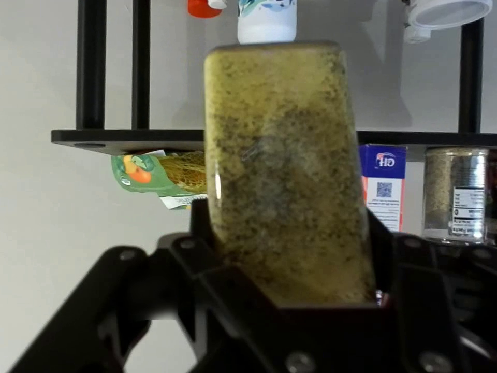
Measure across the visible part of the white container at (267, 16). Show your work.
Actual span ≈ 7.3 cm
Edge pixels: (238, 22), (296, 22)
Span in pixels = 296 - 238 = 58 px
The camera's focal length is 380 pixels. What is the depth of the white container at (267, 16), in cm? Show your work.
Distance = focal length × actual span / span in pixels = 380 × 7.3 / 58 = 47.8 cm
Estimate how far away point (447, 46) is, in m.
0.742
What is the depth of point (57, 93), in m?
0.784
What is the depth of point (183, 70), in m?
0.776
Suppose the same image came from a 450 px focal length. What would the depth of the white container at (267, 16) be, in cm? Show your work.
Distance = focal length × actual span / span in pixels = 450 × 7.3 / 58 = 56.6 cm
